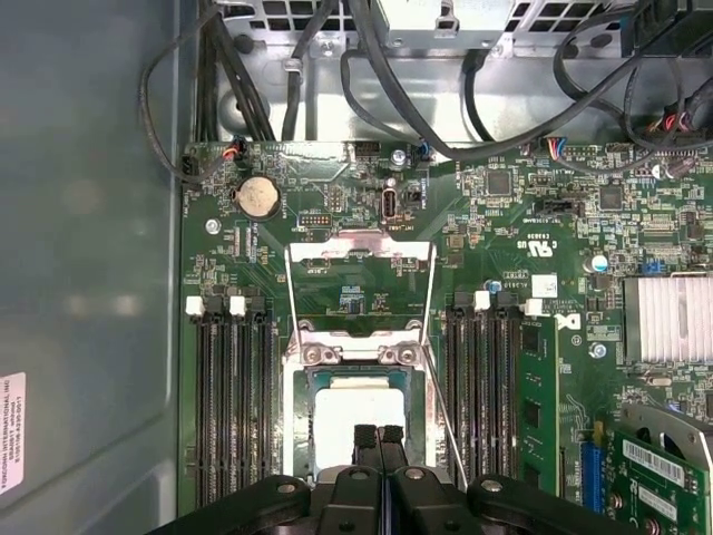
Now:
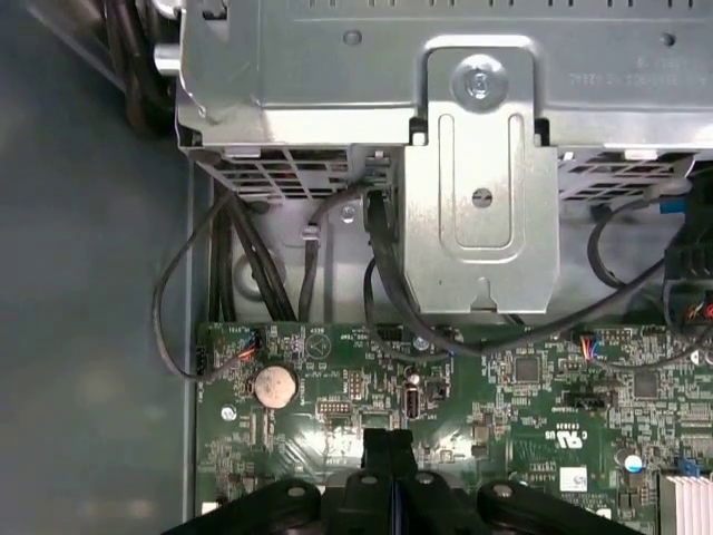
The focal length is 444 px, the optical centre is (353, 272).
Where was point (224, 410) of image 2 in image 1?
[209, 223]
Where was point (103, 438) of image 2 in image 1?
[91, 157]
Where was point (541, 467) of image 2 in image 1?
[514, 275]
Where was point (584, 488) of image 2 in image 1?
[554, 294]
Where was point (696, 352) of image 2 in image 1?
[657, 167]
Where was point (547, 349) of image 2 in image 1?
[518, 164]
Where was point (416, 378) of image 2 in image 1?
[392, 181]
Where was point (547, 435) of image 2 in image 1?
[519, 244]
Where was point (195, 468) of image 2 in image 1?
[180, 279]
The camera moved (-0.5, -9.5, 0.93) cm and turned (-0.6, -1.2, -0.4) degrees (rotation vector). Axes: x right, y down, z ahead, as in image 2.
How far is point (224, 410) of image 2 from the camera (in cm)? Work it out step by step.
Same point in image 1: (209, 223)
Lens distortion: small
Corrected for the turn = (209, 223) rotated by (0.6, 1.2, 0.4) degrees = (219, 218)
Shift in y = 218 - 410 = -192 px
Pixels from centre = 218 - 272 = -54 px
Depth = (focal length · move down - pixels from centre · move ahead) / shift = (444 · (-9.5) - (-54) · 0.93) / (-192) = (-4218 - (-50.22)) / (-192) = -4167.78 / (-192) = 21.7 cm
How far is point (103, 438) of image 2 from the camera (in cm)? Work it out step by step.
Same point in image 1: (91, 157)
Lens distortion: small
Corrected for the turn = (91, 157) rotated by (0.6, 1.2, 0.4) degrees = (103, 152)
Shift in y = 152 - 438 = -286 px
Pixels from centre = 152 - 272 = -120 px
Depth = (focal length · move down - pixels from centre · move ahead) / shift = (444 · (-9.5) - (-120) · 0.93) / (-286) = (-4218 - (-111.6)) / (-286) = -4106.4 / (-286) = 14.4 cm
